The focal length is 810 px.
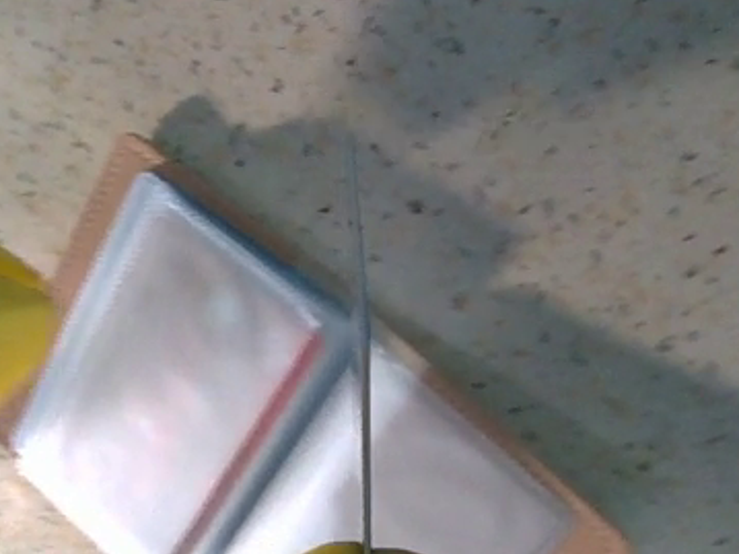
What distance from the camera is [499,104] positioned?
0.586 feet

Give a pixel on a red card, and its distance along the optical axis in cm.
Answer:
(239, 460), 19.7 cm

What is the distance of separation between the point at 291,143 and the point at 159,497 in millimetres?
97

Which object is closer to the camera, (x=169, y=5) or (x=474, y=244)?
(x=474, y=244)

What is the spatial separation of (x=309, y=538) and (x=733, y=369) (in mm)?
105

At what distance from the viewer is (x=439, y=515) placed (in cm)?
17.9

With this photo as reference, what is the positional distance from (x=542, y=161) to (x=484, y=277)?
0.029 meters

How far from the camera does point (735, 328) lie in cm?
16.6

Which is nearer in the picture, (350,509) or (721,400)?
(721,400)

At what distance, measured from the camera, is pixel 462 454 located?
0.572 ft

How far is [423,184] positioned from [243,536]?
9.8cm

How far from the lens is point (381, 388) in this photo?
18.5 cm

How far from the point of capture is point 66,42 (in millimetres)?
219

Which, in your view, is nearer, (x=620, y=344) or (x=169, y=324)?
(x=620, y=344)

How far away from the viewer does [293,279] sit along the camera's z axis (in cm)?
19.0

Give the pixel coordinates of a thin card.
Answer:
(361,344)

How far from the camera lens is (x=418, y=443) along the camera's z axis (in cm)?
18.0

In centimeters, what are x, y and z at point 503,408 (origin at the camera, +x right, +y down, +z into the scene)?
(3.1, 3.1, 18.7)

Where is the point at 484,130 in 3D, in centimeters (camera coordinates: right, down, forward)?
(2.6, -3.2, 18.0)
